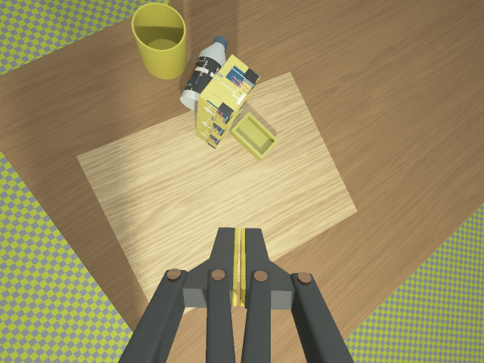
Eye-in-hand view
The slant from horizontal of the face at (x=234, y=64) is 0 degrees.
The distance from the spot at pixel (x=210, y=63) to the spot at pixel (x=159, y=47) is 12.7 cm.
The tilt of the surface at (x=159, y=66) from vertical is 0 degrees.
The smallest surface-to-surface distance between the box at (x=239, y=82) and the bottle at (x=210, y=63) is 0.6 cm.
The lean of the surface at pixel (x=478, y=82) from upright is 90 degrees.
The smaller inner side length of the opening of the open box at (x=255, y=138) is 4.4 cm.
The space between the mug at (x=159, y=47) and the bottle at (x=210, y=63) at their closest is 2.2 cm.
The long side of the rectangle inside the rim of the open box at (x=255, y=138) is 7.5 cm.
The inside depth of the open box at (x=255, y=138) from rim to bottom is 1.7 cm.
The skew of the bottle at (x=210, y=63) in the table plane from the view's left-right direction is 69 degrees.
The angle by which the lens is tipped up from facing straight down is 13 degrees.
